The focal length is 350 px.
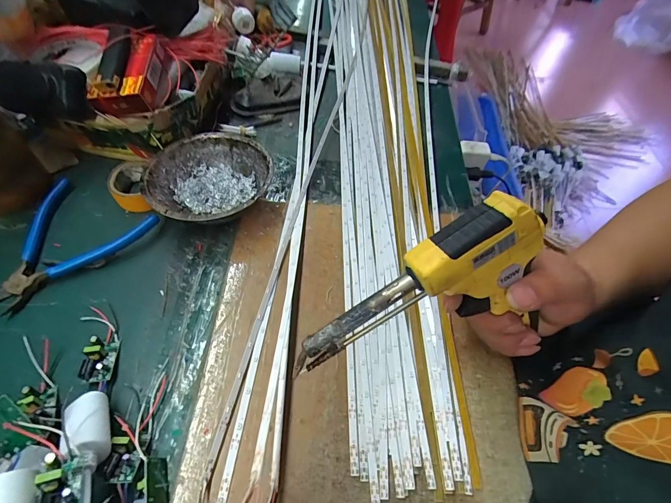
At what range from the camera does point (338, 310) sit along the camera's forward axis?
0.318 meters

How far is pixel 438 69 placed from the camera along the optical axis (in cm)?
54.4

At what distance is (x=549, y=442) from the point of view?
224 mm

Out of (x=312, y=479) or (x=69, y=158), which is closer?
(x=312, y=479)

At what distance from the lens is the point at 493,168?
548 mm

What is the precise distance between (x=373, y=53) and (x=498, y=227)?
17.37 inches

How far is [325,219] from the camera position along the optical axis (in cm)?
38.0

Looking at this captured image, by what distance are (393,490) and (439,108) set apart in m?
0.482

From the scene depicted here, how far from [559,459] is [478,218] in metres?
0.155

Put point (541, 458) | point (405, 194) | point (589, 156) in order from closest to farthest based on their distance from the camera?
point (541, 458) → point (405, 194) → point (589, 156)

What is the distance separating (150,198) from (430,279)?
269mm

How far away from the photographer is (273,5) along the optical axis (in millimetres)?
644

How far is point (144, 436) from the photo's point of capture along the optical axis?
0.259 meters

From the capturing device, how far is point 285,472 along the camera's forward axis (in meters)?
0.250

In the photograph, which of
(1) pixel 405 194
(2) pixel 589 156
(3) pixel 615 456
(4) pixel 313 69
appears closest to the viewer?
(3) pixel 615 456

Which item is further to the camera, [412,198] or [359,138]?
[359,138]

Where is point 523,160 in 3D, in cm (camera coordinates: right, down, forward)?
(82.8, -40.3, 155.7)

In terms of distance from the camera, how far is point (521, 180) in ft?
4.213

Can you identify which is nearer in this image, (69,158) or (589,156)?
(69,158)

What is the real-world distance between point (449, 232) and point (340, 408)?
0.160 metres

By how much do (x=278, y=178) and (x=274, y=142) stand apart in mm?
61

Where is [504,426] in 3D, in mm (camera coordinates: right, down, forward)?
(132, 137, 276)

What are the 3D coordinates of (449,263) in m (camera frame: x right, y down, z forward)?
(0.070, 0.008, 0.216)
